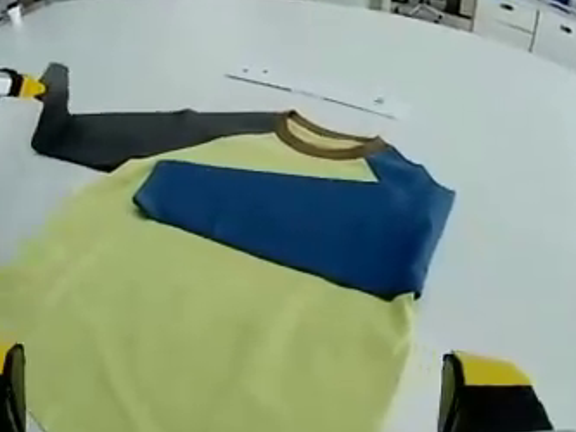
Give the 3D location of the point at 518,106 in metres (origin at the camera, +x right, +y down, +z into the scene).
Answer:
(0.420, -0.180, 0.538)

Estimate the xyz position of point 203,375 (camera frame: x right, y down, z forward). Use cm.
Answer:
(-5.5, 11.3, 23.2)

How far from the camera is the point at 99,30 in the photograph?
0.85 m

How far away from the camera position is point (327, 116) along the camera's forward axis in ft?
1.57

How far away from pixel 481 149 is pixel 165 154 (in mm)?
408

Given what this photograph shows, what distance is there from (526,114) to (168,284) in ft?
1.99

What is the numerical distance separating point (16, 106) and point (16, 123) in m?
0.09

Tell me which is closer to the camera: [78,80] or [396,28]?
[78,80]

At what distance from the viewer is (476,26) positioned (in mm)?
1776

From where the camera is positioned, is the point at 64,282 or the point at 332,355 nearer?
the point at 332,355

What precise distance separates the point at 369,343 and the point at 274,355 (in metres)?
0.07

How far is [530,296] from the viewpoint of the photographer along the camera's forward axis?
27.9 cm

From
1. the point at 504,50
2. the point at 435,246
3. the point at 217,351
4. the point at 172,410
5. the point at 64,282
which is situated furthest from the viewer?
the point at 504,50

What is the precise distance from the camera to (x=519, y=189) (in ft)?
1.25

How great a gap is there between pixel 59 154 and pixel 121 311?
10.65 inches

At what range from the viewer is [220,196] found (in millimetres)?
356

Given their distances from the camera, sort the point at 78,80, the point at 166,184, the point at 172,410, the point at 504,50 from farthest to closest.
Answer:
the point at 504,50, the point at 78,80, the point at 166,184, the point at 172,410

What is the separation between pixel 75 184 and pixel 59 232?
0.264 ft

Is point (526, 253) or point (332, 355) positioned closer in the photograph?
point (332, 355)

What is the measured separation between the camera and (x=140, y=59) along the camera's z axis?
64.2cm

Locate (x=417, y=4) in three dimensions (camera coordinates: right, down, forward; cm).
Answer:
(168.7, -249.1, 370.5)

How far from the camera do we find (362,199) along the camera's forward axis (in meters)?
0.36

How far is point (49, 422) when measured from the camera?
188mm
